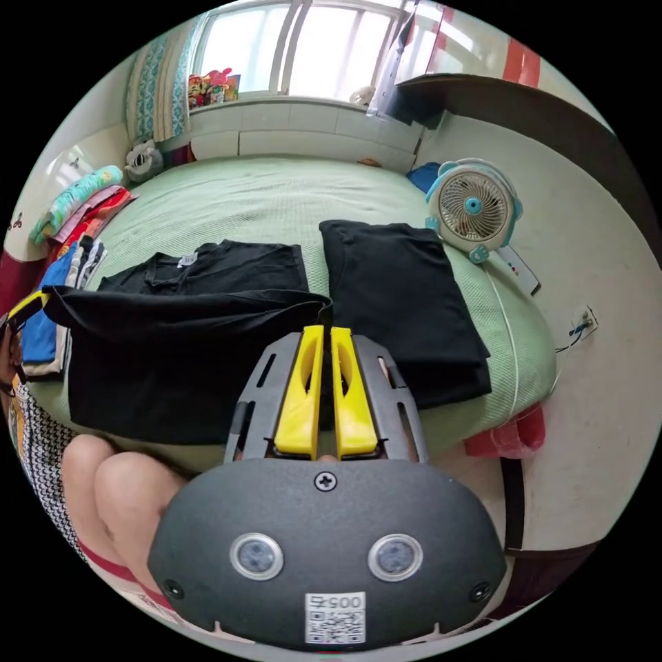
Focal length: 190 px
Please tell me the depth of the surface at (434, 288) as seen from the camera. I need it in mm.
Answer: Around 289 mm.
Quick check: how far is the surface at (485, 411) from the surface at (375, 276)? I need it in mm.
Answer: Around 302 mm.
Measure the surface at (434, 288) to the surface at (466, 196), straight line. I need it in mm.
Answer: Around 377 mm.
How long would a straight line from the surface at (282, 187) to the surface at (379, 263) be? I need it in mm.
Answer: Around 549 mm.
